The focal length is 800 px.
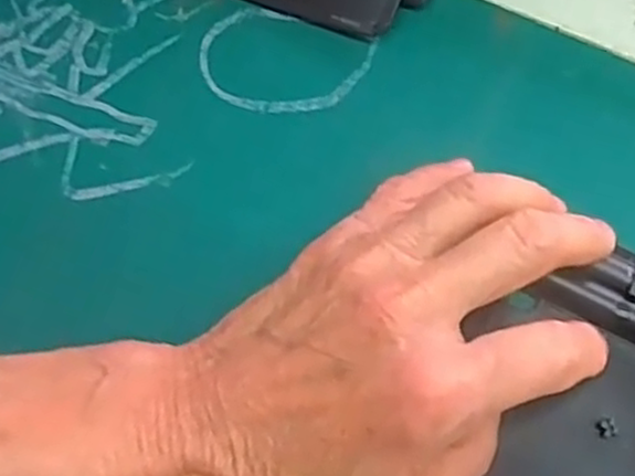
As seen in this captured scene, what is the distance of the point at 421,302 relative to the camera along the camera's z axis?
0.217 m

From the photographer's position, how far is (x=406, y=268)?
22.6 cm

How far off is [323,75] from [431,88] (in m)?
0.043

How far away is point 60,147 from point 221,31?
0.249 ft

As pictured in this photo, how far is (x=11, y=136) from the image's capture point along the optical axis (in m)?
0.314

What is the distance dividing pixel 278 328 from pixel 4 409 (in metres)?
0.073

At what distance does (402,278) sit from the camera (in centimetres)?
22.3

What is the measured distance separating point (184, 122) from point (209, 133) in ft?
0.035

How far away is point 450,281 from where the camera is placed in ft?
0.723

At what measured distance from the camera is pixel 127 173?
303 millimetres

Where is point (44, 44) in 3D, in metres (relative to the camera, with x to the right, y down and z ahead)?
(-0.108, -0.079, 0.329)

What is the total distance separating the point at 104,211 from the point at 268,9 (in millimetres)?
104

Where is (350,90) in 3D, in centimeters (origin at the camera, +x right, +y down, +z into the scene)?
(1.4, -5.8, 30.7)

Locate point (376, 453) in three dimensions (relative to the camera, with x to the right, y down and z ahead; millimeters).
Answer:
(16, 55, 214)

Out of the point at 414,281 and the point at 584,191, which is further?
the point at 584,191

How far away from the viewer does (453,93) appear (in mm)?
303

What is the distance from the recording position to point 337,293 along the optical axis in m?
0.228

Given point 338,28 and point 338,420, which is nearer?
point 338,420

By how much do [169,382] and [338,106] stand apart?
0.123 meters

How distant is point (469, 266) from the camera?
222 mm
